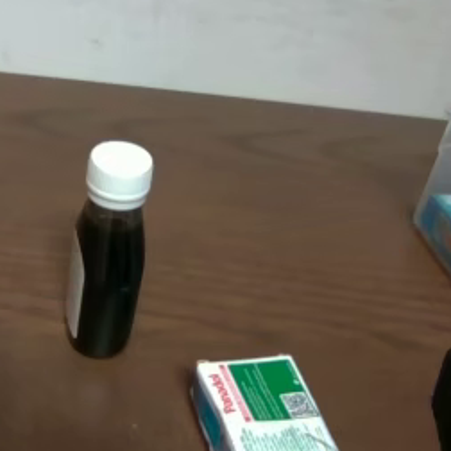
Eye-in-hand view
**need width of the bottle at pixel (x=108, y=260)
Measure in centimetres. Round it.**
3 cm

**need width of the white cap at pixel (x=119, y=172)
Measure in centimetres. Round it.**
3 cm

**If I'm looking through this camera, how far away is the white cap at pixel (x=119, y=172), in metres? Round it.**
0.26 m

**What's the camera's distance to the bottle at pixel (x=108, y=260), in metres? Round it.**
0.28 m

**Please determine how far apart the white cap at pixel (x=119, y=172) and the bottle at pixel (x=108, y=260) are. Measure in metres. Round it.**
0.05 m

